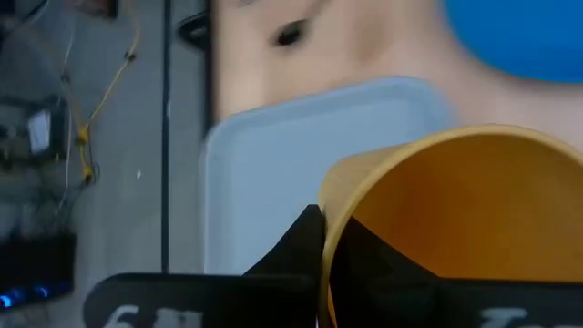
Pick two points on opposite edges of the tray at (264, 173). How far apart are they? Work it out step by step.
Physical size ≈ 34.0 cm
Opposite edges: (203, 218), (404, 76)
Size in the image = √((404 - 203)² + (218 - 76)²) = 246 px
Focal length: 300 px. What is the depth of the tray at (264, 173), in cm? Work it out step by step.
Depth = focal length · physical size / size in the image = 300 · 34.0 / 246 = 41.5 cm
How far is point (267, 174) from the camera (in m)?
0.436
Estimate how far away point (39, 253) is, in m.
1.941
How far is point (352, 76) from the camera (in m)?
0.385
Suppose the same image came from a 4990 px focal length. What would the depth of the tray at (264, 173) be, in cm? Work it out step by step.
Depth = focal length · physical size / size in the image = 4990 · 34.0 / 246 = 689.7 cm
